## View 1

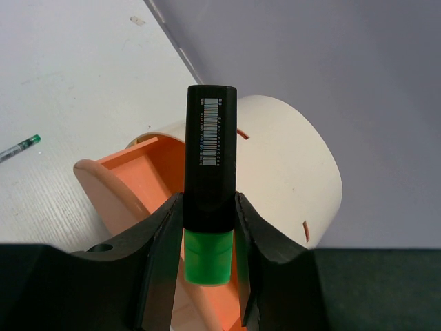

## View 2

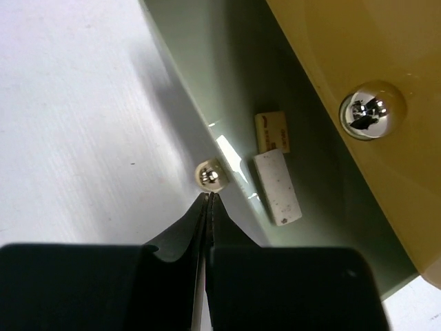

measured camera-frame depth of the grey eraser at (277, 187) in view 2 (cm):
19.5
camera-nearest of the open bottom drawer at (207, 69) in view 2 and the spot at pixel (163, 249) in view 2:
spot at pixel (163, 249) in view 2
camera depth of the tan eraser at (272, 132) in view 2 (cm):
20.4
